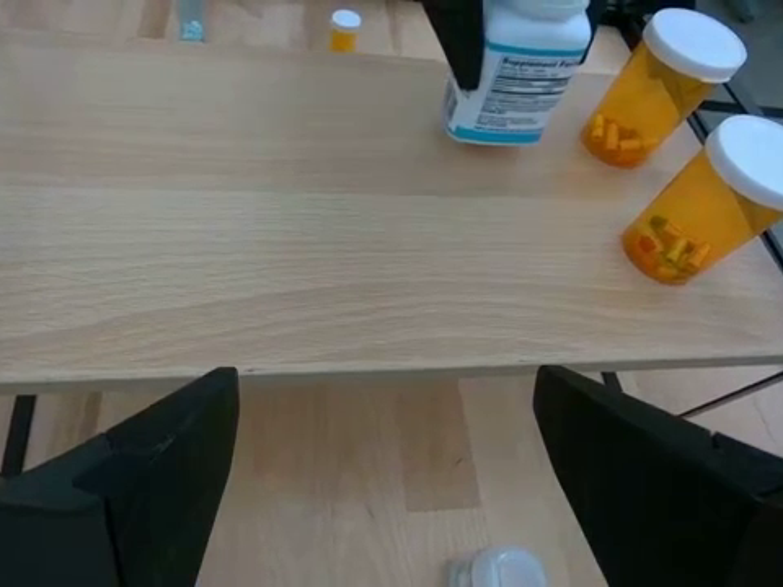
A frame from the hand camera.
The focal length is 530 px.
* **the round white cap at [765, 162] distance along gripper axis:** 10.4 centimeters
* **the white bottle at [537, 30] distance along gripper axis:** 13.9 centimeters
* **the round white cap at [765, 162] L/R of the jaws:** Right
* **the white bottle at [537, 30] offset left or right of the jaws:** Right: 7.1 centimeters
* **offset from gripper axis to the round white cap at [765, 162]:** Right: 15.0 centimeters, up: 3.4 centimeters
